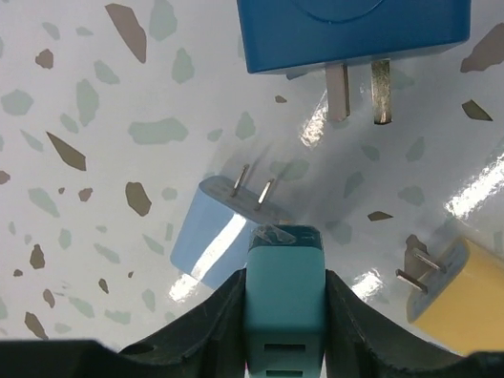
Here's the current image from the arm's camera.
Input: Taking error as where the robot ended minus where it should be, in image x increasing rightward: if it should be at the teal plug at (284, 312) but ended at the yellow plug at (473, 303), is the error negative or positive?
Output: Positive.
Input: Measuring horizontal pixel position from the image's left edge, is the teal plug at (284, 312) nearer to that edge than the yellow plug at (473, 303)?
Output: Yes.
